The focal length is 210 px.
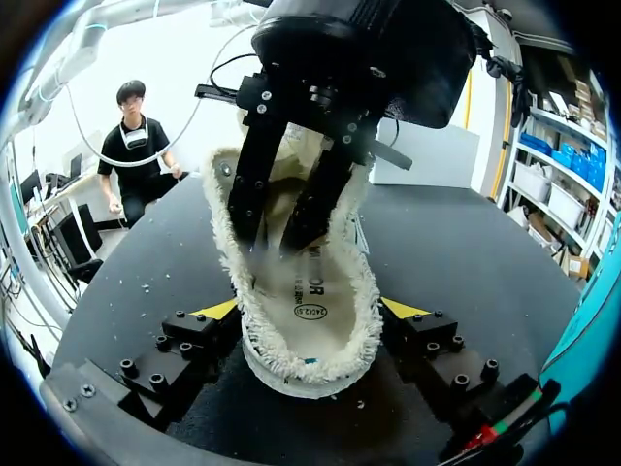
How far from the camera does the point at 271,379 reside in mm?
70

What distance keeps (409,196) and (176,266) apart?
33.8 centimetres

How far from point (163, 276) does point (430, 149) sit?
448mm

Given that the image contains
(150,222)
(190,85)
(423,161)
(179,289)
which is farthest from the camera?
(190,85)

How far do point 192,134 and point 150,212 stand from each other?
146.1 centimetres

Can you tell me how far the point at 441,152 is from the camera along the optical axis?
0.331 metres

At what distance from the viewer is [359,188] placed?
0.120 m

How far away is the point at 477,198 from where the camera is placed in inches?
13.43

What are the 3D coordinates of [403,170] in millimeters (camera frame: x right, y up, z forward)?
(170, 112, 342)

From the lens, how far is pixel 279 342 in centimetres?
7.6

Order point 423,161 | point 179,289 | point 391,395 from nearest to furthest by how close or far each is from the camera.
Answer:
1. point 391,395
2. point 179,289
3. point 423,161

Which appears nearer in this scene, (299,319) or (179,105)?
(299,319)

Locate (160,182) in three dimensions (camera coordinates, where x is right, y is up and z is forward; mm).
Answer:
(-954, 308, 1016)

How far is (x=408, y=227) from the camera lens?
227mm

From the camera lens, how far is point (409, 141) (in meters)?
0.311

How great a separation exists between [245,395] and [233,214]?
0.107 m

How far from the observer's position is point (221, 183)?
0.113 meters

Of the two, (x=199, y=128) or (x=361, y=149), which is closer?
(x=361, y=149)

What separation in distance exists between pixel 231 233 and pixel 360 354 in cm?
8.9

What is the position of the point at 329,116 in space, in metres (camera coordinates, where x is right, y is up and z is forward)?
(0.009, 0.058, 0.094)

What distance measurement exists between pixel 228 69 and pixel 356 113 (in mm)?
1607

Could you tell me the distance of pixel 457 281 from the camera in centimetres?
15.1

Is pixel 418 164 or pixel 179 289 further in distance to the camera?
pixel 418 164
